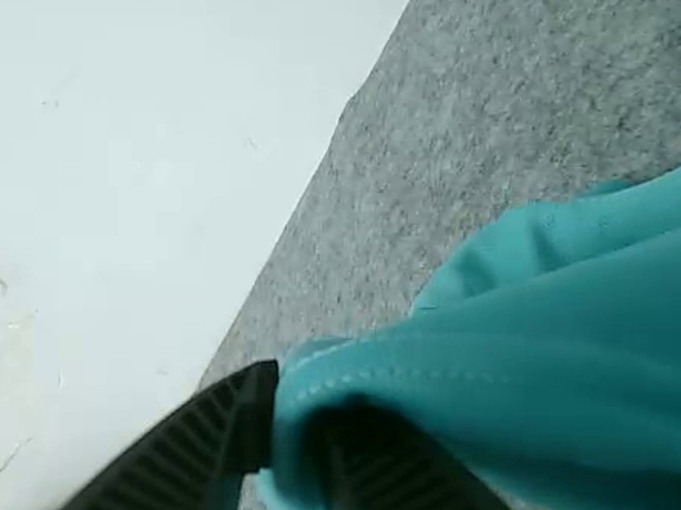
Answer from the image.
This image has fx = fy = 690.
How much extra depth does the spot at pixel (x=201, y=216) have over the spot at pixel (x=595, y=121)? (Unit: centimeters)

26 centimeters.

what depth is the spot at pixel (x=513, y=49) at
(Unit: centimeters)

31 centimeters.

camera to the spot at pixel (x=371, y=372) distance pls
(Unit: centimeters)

11 centimeters.

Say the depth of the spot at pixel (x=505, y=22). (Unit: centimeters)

32 centimeters.

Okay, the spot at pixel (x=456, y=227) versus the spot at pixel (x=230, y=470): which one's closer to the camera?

The spot at pixel (x=230, y=470).

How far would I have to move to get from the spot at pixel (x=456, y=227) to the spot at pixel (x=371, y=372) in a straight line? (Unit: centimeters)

21 centimeters.

